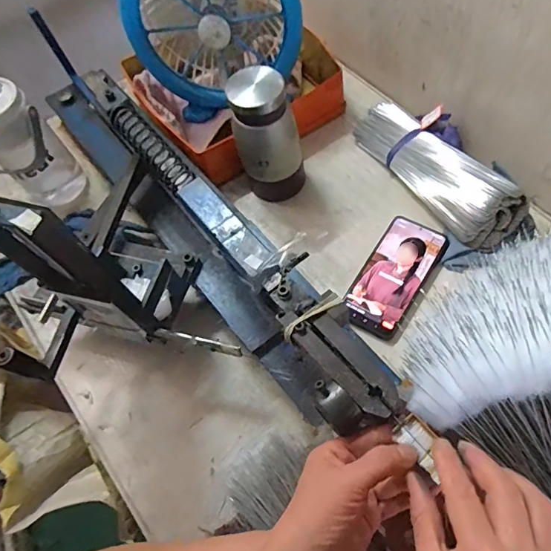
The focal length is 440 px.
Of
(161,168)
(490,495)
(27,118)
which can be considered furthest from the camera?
(27,118)

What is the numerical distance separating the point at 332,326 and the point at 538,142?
379 mm

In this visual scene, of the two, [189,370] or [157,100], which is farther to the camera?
[157,100]

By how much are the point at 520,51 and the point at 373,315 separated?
0.33 meters

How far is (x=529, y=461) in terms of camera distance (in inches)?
14.48

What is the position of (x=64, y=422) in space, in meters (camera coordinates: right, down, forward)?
(-0.322, 0.231, 0.709)

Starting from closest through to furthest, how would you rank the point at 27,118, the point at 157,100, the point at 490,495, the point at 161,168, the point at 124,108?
the point at 490,495 → the point at 161,168 → the point at 124,108 → the point at 27,118 → the point at 157,100

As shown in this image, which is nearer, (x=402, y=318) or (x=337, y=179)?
(x=402, y=318)

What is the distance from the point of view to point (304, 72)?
2.433 feet

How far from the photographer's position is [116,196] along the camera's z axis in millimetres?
567

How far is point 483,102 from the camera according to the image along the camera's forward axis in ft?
1.84

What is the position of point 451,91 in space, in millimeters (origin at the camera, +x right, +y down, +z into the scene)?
(241, -248, 597)

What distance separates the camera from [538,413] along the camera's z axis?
36.3 cm

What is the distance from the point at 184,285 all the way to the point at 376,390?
0.892 ft

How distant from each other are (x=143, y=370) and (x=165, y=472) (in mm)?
123

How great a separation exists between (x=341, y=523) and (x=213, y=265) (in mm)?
334

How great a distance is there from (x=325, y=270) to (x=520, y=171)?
11.48 inches

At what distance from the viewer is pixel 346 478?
288mm

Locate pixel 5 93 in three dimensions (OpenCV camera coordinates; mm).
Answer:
(-315, -212, 587)

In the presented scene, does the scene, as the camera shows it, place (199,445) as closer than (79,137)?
Yes

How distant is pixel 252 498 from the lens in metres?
0.44

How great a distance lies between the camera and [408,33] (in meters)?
0.60

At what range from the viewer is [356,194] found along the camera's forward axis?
2.020 feet
